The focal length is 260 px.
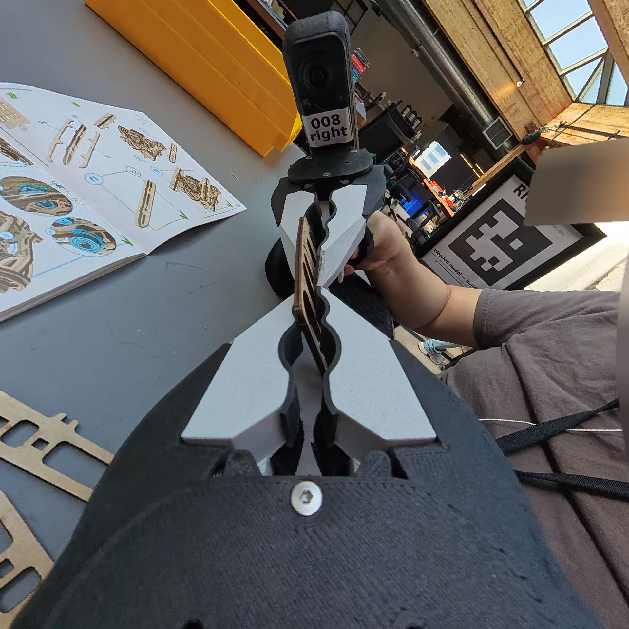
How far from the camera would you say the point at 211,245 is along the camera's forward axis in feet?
0.774

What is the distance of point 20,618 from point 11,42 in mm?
379

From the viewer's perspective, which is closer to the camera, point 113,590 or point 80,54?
point 113,590

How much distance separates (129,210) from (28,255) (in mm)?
73

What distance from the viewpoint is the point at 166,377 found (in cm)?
15.2

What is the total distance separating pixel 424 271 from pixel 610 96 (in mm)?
7298

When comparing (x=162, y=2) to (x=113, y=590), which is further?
(x=162, y=2)

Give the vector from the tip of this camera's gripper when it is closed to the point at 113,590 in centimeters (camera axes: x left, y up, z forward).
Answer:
(3.0, -5.6, -11.3)

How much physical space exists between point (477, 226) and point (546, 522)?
61.4cm

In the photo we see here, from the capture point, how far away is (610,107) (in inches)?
176.80

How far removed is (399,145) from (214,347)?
246.9cm

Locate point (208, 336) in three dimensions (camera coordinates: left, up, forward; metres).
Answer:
(0.074, -0.016, 0.183)

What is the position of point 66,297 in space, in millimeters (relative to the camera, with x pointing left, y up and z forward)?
(133, 9, 141)

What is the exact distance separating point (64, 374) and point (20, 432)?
0.087 feet

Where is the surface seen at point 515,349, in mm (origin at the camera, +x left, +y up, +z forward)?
(-255, -45, 335)

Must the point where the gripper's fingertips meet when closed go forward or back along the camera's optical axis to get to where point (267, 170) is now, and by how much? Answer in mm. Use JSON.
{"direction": "forward", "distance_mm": 255}

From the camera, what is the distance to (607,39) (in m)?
2.726

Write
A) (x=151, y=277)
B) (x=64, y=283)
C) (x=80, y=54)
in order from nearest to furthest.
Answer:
(x=64, y=283) → (x=151, y=277) → (x=80, y=54)

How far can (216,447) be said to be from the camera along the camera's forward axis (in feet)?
0.209

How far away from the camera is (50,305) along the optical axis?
13.5 cm

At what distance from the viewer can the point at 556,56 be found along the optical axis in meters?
4.759

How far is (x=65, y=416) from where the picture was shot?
0.377ft

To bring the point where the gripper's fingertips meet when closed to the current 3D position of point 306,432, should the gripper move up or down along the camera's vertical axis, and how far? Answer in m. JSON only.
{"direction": "down", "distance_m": 0.100}

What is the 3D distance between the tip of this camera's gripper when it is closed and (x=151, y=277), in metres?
0.115

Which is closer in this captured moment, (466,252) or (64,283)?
(64,283)

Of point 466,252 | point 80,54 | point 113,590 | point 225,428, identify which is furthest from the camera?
point 466,252

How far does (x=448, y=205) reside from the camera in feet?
13.043
